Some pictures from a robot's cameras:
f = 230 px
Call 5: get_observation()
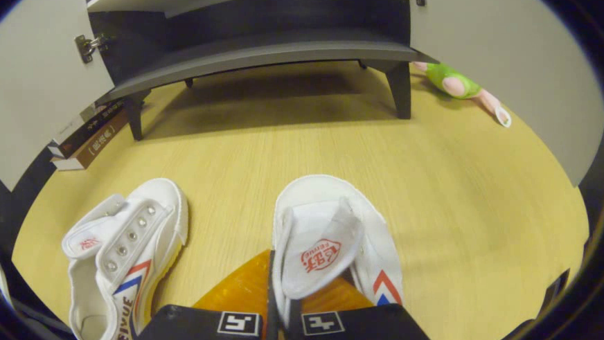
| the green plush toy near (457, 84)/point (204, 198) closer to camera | point (204, 198) |
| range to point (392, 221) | 19 centimetres |
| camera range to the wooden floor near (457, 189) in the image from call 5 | 21 centimetres |
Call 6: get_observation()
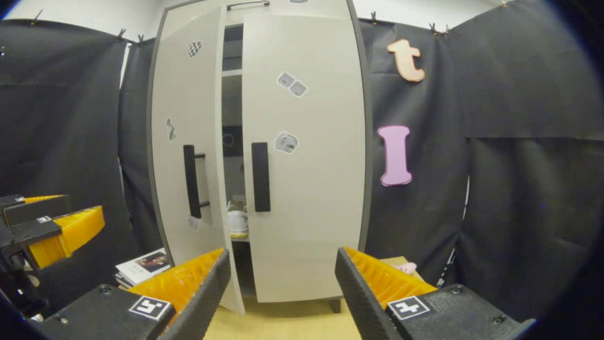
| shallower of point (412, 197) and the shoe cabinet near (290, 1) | the shoe cabinet near (290, 1) |
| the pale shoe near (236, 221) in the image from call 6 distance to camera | 50 centimetres |
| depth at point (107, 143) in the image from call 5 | 34 centimetres |
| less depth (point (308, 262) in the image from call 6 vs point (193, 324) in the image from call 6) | point (193, 324) in the image from call 6 |
